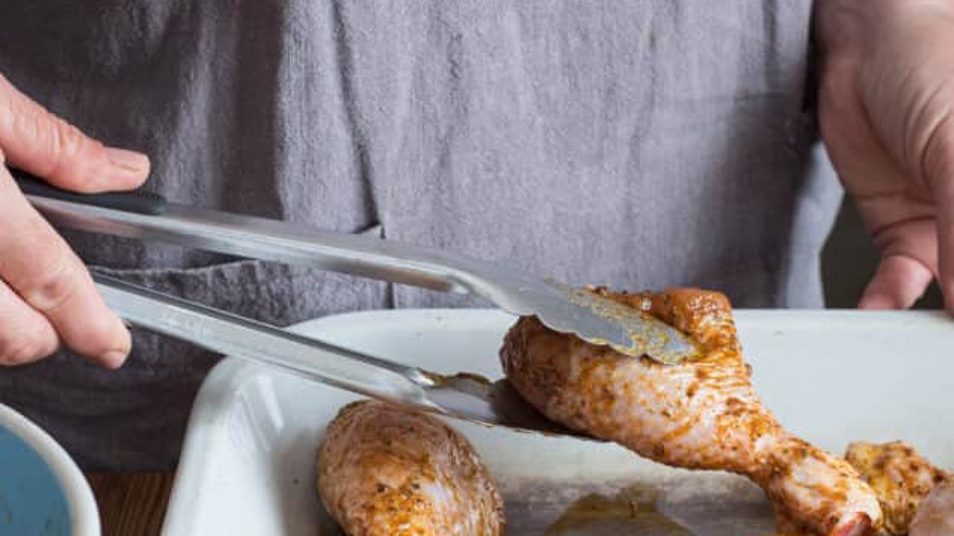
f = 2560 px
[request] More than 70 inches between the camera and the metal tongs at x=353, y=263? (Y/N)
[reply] N.
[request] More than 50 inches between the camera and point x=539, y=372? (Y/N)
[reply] N.
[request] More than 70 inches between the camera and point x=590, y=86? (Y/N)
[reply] N.
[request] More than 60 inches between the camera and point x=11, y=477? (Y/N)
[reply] N.
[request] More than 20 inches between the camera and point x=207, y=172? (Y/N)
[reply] Y.
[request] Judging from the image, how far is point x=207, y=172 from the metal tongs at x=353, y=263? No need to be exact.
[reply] I'd say 13 centimeters.
